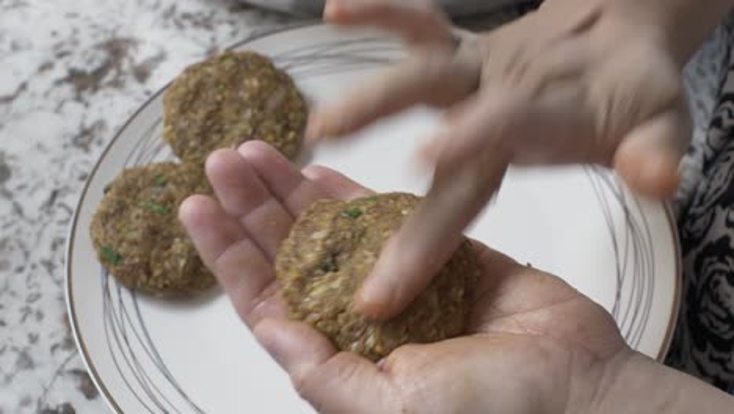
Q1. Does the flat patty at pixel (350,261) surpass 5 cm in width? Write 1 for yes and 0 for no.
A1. 1

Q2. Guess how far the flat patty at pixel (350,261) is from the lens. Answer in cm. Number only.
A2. 38.4

